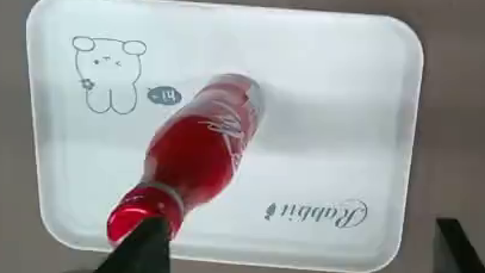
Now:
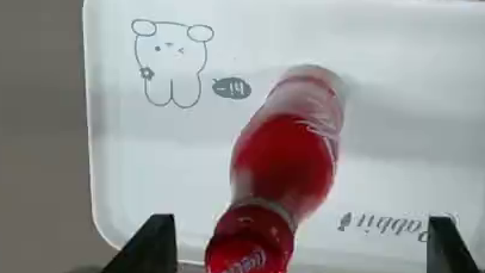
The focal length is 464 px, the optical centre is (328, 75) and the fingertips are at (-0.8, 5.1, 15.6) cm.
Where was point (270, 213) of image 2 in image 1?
[161, 192]
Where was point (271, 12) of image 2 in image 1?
[196, 28]
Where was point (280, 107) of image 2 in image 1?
[190, 110]
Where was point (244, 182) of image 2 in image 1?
[150, 171]
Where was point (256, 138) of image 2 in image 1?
[165, 136]
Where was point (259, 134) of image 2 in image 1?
[168, 132]
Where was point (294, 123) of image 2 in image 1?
[198, 123]
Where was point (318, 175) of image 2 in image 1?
[215, 165]
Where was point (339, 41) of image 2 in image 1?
[256, 52]
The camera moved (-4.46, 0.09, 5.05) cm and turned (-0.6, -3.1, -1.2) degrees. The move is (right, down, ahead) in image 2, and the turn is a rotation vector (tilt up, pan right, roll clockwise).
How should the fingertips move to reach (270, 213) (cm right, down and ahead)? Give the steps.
Match in image 1: (161, 192)
Lens distortion: small
Without the rotation = (161, 192) rotated by (0.6, 3.1, 1.2) degrees = (187, 182)
Shift in x = 187 - 270 = -83 px
Pixels from centre = 187 - 328 = -141 px
Depth = (focal length × move right - pixels from centre × move ahead) / shift = (464 × (-4.46) - (-141) × 5.05) / (-83) = (-2069.44 - (-712.05)) / (-83) = -1357.39 / (-83) = 16.4 cm
Right of the camera = (x - centre x) × depth / focal length = (270 - 328) × 16.4 / 464 = -2.0 cm
Down from the camera = (y - centre y) × depth / focal length = (213 - 75) × 16.4 / 464 = 4.9 cm
From the fingertips = (right, down, depth) - fingertips = (-2.0, 4.9, 16.4) - (-0.8, 5.1, 15.6) = (-1.2, -0.2, 0.8) cm
Is that point where the fingertips would close? maybe
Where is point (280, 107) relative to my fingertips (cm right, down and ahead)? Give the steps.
Match in image 1: (190, 110)
Lens distortion: small
Without the rotation = (190, 110) rotated by (0.6, 3.1, 1.2) degrees = (216, 102)
Shift in x = 216 - 280 = -64 px
Pixels from centre = 216 - 328 = -112 px
Depth = (focal length × move right - pixels from centre × move ahead) / shift = (464 × (-4.46) - (-112) × 5.05) / (-64) = (-2069.44 - (-565.6)) / (-64) = -1503.84 / (-64) = 23.5 cm
Right of the camera = (x - centre x) × depth / focal length = (280 - 328) × 23.5 / 464 = -2.4 cm
Down from the camera = (y - centre y) × depth / focal length = (107 - 75) × 23.5 / 464 = 1.6 cm
From the fingertips = (right, down, depth) - fingertips = (-2.4, 1.6, 23.5) - (-0.8, 5.1, 15.6) = (-1.6, -3.5, 7.9) cm
Is that point where the fingertips would close? no
